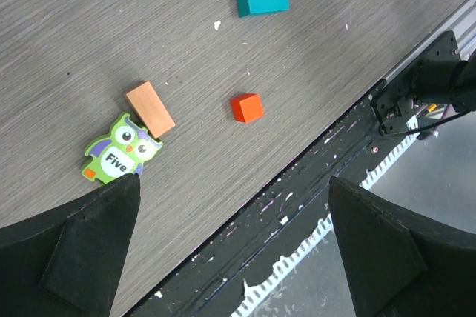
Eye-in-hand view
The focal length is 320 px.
Query: In which lateral direction, left or right, does the orange block sit relative to the gripper?
[A] right
[B] left
Result: [A]
Query: Still short of the orange block after the jaws advance 7.4 cm straight ahead?
[A] Yes
[B] No
Result: [A]
